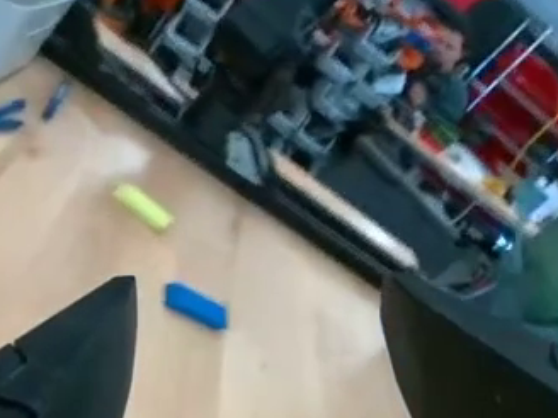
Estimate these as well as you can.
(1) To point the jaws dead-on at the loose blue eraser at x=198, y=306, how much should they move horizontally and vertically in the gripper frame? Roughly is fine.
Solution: left 2 cm / down 15 cm
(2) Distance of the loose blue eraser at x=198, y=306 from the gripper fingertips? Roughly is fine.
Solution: about 28 cm
